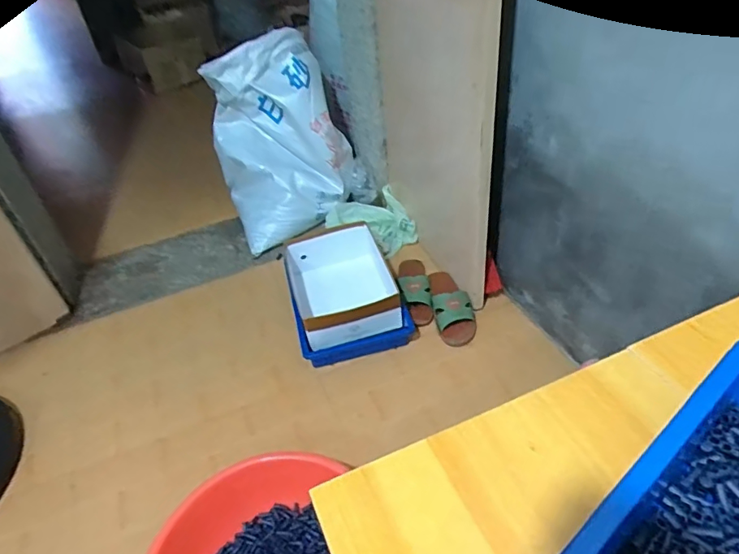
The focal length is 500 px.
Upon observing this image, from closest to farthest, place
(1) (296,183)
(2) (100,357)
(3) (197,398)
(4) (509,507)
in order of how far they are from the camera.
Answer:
(4) (509,507) → (3) (197,398) → (2) (100,357) → (1) (296,183)

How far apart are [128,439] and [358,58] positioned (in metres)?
1.044

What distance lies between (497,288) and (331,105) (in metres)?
0.769

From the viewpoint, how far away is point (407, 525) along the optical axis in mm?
339

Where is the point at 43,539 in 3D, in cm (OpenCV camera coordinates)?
(-54.4, 43.8, 83.7)

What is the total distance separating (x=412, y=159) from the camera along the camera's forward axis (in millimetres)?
1351

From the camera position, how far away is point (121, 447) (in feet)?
3.126

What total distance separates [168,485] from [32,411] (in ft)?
1.013

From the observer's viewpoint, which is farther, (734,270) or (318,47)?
(318,47)

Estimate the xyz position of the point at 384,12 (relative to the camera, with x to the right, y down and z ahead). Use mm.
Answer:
(35, -609, 1156)

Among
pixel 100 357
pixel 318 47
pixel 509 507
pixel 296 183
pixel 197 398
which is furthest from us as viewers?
pixel 318 47

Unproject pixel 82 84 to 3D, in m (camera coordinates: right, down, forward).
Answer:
(-1.359, -0.909, 2.376)

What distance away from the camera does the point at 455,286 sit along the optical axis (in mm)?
1166

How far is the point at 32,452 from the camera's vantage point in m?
0.914

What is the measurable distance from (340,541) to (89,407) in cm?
84.4

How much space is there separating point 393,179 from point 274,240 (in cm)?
36.9

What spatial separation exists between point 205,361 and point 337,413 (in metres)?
0.309

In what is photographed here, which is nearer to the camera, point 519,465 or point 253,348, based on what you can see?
point 519,465

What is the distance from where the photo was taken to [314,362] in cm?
104.5

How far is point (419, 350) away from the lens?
1.080m

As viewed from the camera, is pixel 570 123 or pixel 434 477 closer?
pixel 434 477

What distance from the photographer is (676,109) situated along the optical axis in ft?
2.120

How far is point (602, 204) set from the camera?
0.827 metres
